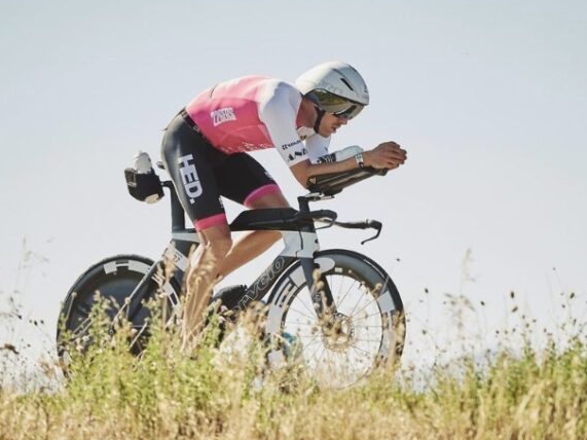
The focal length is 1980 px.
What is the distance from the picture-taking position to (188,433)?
1010 cm

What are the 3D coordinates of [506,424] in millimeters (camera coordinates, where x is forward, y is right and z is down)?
(9660, 1038, 996)

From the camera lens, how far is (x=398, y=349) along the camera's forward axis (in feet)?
44.1

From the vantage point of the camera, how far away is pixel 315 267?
47.2 feet

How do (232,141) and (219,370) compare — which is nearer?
(219,370)

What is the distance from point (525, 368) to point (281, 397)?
1.72m

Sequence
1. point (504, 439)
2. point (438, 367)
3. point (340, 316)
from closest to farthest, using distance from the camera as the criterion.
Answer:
1. point (504, 439)
2. point (438, 367)
3. point (340, 316)

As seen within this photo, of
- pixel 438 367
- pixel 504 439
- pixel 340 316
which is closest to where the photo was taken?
pixel 504 439

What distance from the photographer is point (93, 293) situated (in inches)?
689

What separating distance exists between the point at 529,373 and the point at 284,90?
488cm

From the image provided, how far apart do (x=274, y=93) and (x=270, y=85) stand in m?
0.23

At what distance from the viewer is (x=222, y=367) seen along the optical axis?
10.9 m

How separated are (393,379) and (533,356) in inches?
71.6

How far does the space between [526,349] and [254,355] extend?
5.61 ft

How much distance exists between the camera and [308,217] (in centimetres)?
1449

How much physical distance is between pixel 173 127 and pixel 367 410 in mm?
5757

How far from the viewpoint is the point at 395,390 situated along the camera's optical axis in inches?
469

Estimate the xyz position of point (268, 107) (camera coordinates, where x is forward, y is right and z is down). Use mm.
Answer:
(14152, -177, -806)

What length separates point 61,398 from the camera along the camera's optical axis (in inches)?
496

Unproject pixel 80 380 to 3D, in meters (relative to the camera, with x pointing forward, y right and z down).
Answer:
(12.43, -1.34, 1.01)

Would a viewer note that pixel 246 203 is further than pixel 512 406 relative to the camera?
Yes

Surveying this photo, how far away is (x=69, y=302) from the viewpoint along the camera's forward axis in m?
17.5

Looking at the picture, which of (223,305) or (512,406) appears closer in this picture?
(512,406)
